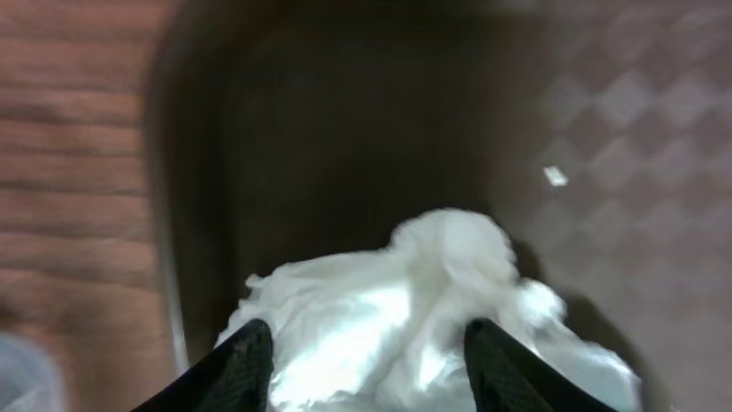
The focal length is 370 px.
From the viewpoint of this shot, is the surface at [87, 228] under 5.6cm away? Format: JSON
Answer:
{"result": false}
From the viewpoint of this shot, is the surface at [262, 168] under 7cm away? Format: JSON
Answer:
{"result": false}
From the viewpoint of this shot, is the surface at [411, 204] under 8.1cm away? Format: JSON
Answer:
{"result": false}
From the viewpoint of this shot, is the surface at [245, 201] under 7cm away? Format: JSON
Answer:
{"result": false}
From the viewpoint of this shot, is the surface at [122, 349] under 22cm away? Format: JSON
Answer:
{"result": true}
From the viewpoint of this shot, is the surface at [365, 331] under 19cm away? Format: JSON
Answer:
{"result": true}
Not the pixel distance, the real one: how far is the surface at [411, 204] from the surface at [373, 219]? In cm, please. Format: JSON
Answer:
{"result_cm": 1.1}
